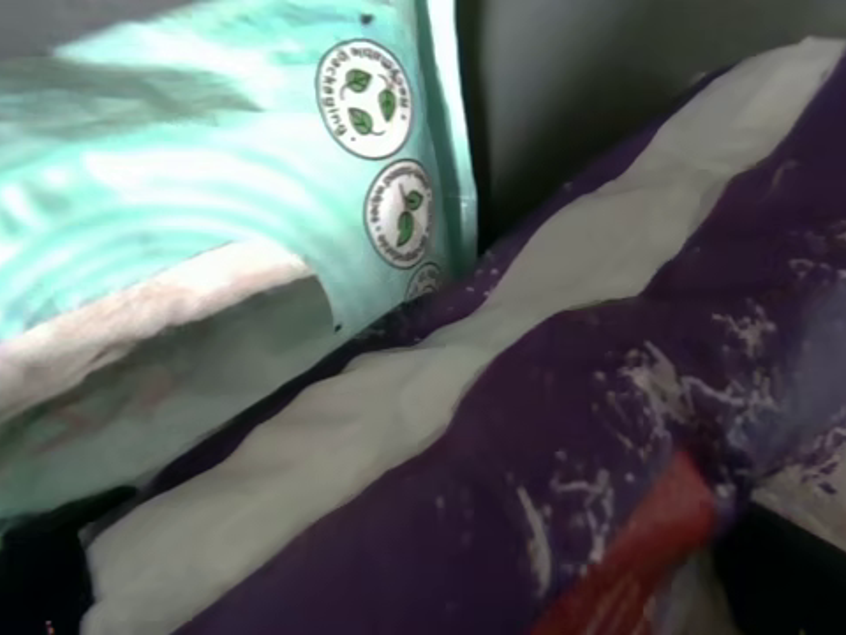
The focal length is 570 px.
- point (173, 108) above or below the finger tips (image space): above
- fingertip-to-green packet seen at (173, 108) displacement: left 4 centimeters; up 6 centimeters; forward 3 centimeters
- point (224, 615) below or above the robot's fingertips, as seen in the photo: below
